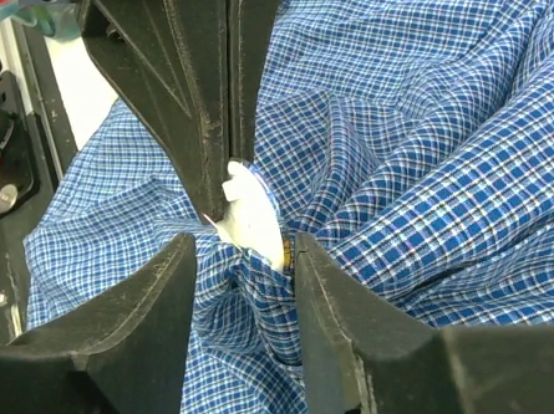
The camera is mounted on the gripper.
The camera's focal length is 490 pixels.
[request] What distance is the brooch at [250, 216] from the robot's fingertips, in inches? Tell me briefly.
[reply] Distance from the claw tips to the brooch at [250, 216] is estimated at 0.3 in.
